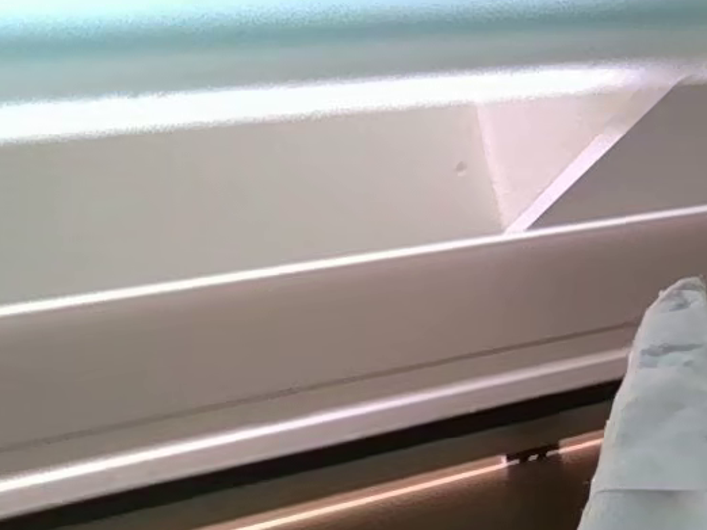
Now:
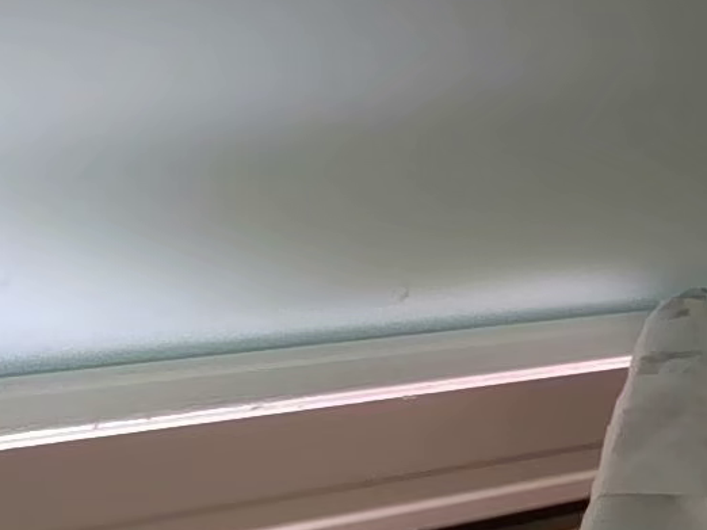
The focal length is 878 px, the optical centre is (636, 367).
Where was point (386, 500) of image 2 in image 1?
[445, 382]
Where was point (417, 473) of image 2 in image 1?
[471, 356]
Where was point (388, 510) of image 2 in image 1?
[447, 390]
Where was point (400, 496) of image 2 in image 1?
[457, 378]
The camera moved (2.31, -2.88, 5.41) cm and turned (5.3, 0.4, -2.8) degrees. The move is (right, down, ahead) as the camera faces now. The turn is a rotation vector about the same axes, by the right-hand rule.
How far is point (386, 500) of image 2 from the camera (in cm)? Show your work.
Match in image 1: (445, 382)
Lens distortion: small
Corrected for the turn = (445, 382) rotated by (-5.3, -0.4, 2.8) degrees = (435, 454)
Disparity in x = 435 - 386 = 49 px
Pixels from centre = 435 - 636 = -201 px
Depth = (focal length · move right - pixels from centre · move ahead) / disparity = (878 · 2.31 - (-201) · 5.41) / 49 = (2028.18 - (-1087.41)) / 49 = 3115.59 / 49 = 63.6 cm
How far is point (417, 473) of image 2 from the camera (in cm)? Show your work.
Match in image 1: (471, 356)
Lens distortion: small
Corrected for the turn = (471, 356) rotated by (-5.3, -0.4, 2.8) degrees = (463, 429)
Disparity in x = 463 - 417 = 46 px
Pixels from centre = 463 - 636 = -173 px
Depth = (focal length · move right - pixels from centre · move ahead) / disparity = (878 · 2.31 - (-173) · 5.41) / 46 = (2028.18 - (-935.93)) / 46 = 2964.11 / 46 = 64.4 cm
